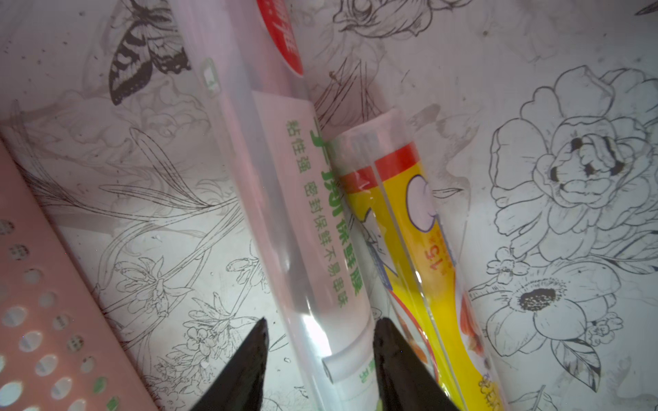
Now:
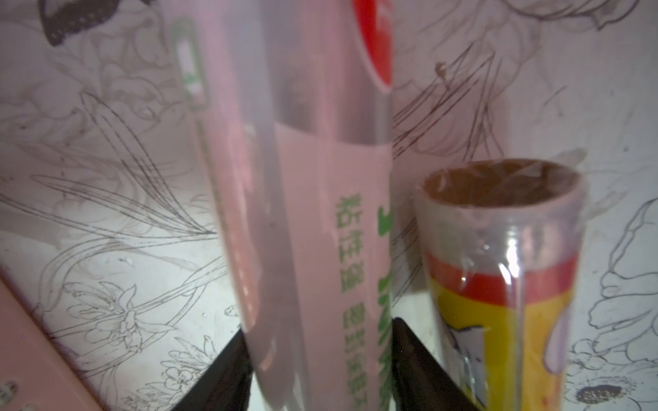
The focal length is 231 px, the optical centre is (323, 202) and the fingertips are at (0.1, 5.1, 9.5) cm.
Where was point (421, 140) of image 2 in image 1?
[333, 118]
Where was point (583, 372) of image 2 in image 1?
[514, 279]
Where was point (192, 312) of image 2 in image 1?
[203, 272]
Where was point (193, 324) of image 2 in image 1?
[204, 283]
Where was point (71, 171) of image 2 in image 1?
[122, 179]
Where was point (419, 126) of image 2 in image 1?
[329, 109]
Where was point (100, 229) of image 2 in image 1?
[140, 216]
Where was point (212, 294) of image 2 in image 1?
[216, 255]
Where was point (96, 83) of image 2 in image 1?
[138, 121]
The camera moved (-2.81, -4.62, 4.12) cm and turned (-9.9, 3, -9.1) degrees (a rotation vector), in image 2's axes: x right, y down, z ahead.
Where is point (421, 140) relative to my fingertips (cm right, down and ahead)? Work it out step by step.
Match in image 1: (333, 118)
Lens distortion: small
Corrected for the turn = (333, 118) rotated by (9.9, -3, 9.1) degrees = (339, 72)
Parallax in x = 339 - 421 = -82 px
Pixels from centre = 339 - 323 = 16 px
Depth = (focal length · move right - pixels from centre · move ahead) / parallax = (231 · (-2.81) - 16 · 4.12) / (-82) = (-649.11 - 65.92) / (-82) = -715.03 / (-82) = 8.7 cm
Right of the camera = (x - centre x) · depth / focal length = (421 - 323) · 8.7 / 231 = 3.7 cm
Down from the camera = (y - centre y) · depth / focal length = (140 - 202) · 8.7 / 231 = -2.3 cm
Offset = (right, down, depth) - fingertips = (3.7, -2.3, 8.7) - (0.1, 5.1, 9.5) = (3.6, -7.4, -0.8) cm
Between the fingers? no
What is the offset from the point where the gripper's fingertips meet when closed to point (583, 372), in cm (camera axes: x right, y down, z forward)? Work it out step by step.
Match in image 1: (514, 279)
Lens distortion: small
Corrected for the turn = (514, 279) rotated by (9.9, -3, 9.1) degrees = (476, 260)
Parallax in y = 260 - 372 = -112 px
Pixels from centre = 260 - 202 = 58 px
Depth = (focal length · move down - pixels from centre · move ahead) / parallax = (231 · (-4.62) - 58 · 4.12) / (-112) = (-1067.22 - 238.96) / (-112) = -1306.18 / (-112) = 11.7 cm
Right of the camera ≈ 13.2 cm
Down from the camera ≈ 8.1 cm
Offset = (right, down, depth) - fingertips = (13.2, 8.1, 11.7) - (0.1, 5.1, 9.5) = (13.1, 3.0, 2.2) cm
Between the fingers? no
